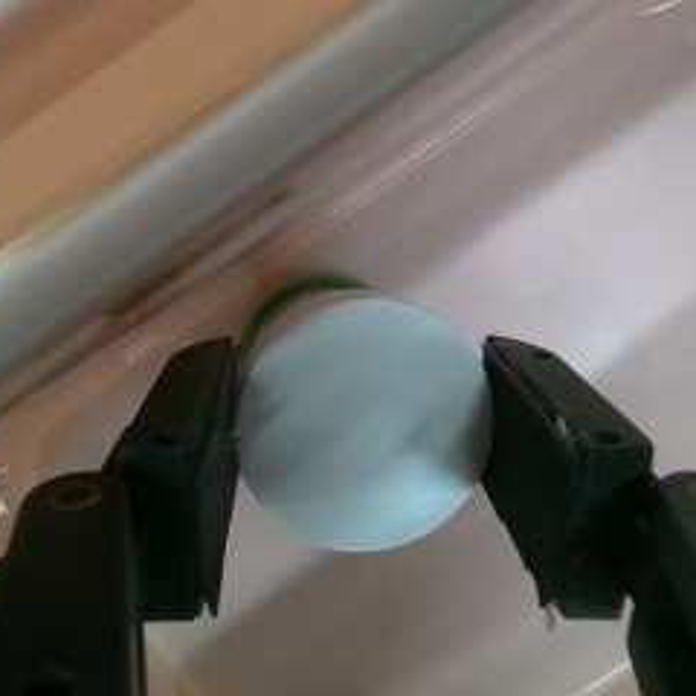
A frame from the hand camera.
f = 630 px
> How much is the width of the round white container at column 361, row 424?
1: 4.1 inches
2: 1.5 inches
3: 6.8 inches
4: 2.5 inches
2: 1.5 inches
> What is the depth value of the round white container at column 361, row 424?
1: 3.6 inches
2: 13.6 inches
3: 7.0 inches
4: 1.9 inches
1: 3.6 inches
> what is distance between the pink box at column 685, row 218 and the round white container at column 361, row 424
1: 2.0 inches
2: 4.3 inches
2: 4.3 inches
